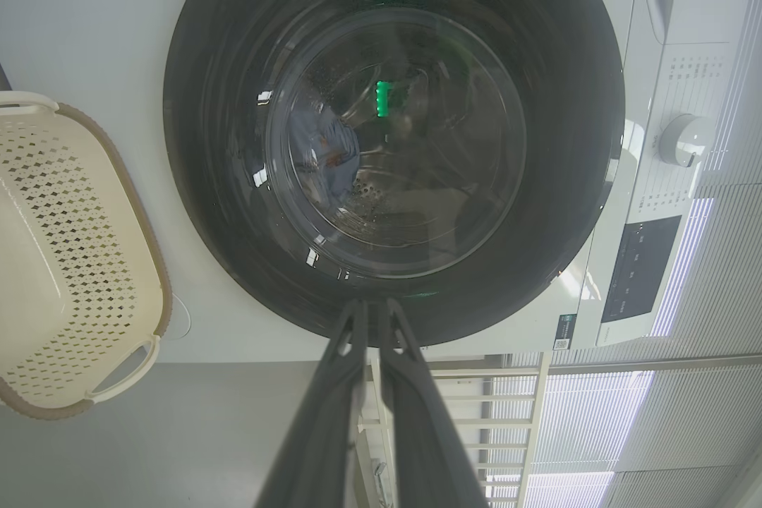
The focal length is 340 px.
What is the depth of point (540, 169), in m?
0.376
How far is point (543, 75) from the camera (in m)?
0.331
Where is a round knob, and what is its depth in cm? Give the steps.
Pixel: (687, 138)
Edge pixels: (678, 165), (695, 116)
Size in pixels = sqrt((695 - 678)**2 + (165 - 116)**2) = 52 px
Real size ~ 5.3 cm
Depth = focal length * real size / size in pixels = 340 * 5.3 / 52 = 34.7 cm
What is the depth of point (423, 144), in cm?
41.6
